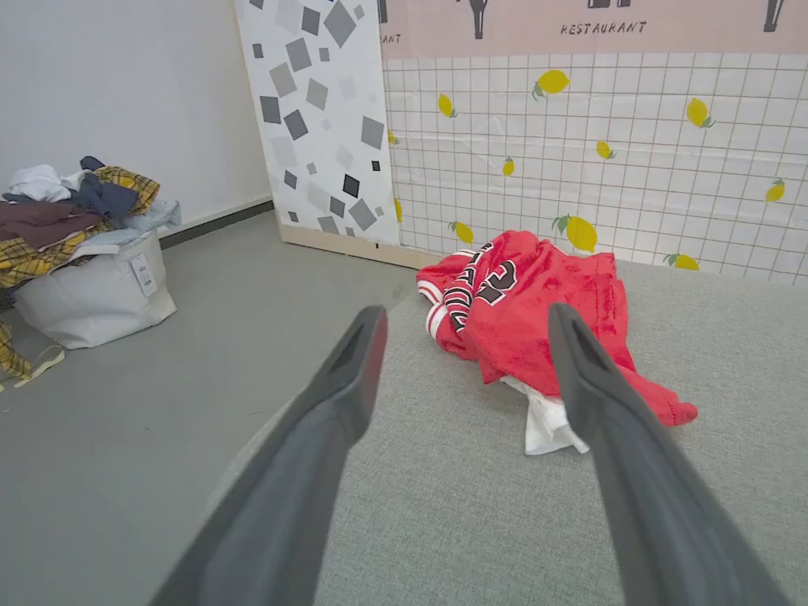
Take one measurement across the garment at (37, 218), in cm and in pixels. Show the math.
Actual span: about 10.3 cm
Edges: (37, 247), (38, 202)
Apparent span = sqrt((38 - 37)^2 + (247 - 202)^2) = 45 px
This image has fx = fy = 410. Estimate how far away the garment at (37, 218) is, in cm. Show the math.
Distance from the camera = focal length * actual span / apparent span = 410 * 10.3 / 45 = 93.8 cm
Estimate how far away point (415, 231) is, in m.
1.29
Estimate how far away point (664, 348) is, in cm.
35.7
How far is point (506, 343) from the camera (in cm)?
29.2
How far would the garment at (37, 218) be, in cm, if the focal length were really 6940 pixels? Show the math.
Distance from the camera = focal length * actual span / apparent span = 6940 * 10.3 / 45 = 1588.5 cm
